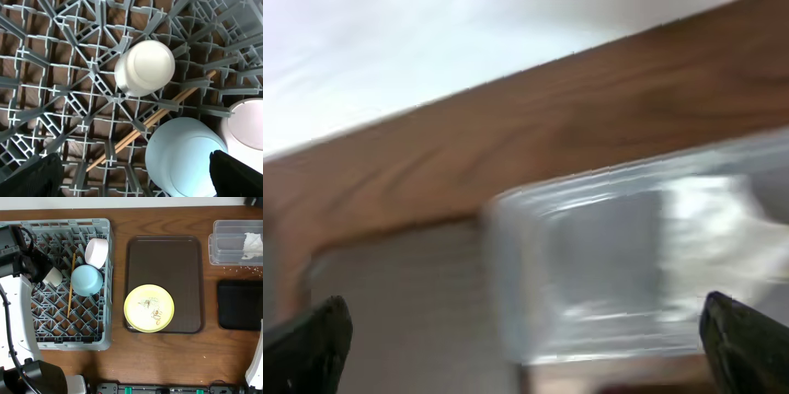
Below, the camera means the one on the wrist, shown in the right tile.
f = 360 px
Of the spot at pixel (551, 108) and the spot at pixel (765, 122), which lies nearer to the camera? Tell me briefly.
That would be the spot at pixel (765, 122).
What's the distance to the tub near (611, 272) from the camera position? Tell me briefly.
I'd estimate 13.8 in.
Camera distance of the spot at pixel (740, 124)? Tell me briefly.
About 13.2 in.
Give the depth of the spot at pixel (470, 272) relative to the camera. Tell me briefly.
That's 15.7 in.
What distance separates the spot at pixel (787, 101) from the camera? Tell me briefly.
12.8 in from the camera.
